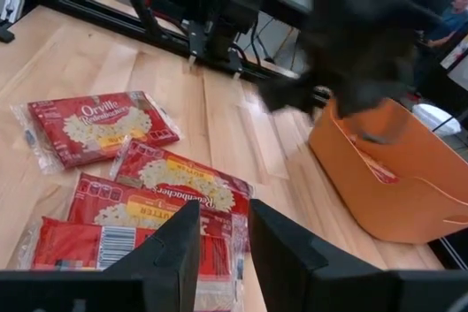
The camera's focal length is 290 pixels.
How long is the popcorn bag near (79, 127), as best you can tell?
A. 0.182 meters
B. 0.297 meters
A
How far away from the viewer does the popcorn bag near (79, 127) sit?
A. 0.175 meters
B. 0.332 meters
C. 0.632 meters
B
